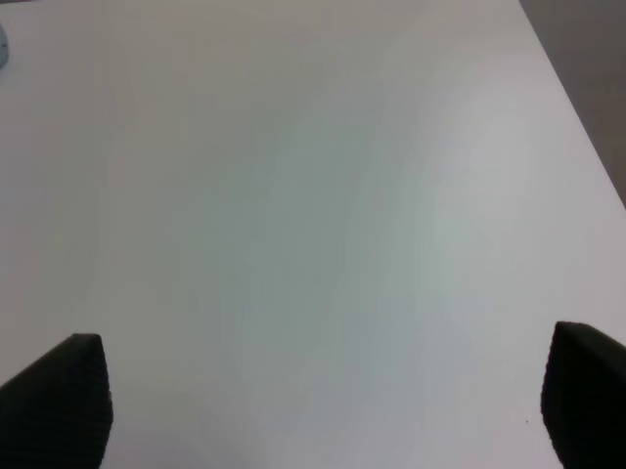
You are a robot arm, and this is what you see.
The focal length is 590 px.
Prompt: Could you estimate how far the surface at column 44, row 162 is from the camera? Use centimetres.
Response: about 46.7cm

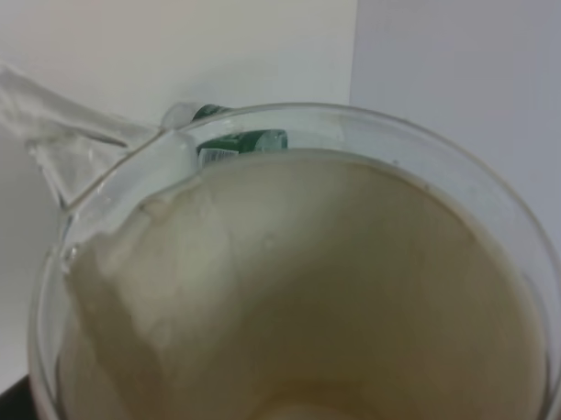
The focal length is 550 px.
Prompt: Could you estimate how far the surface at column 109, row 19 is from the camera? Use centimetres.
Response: about 32.5cm

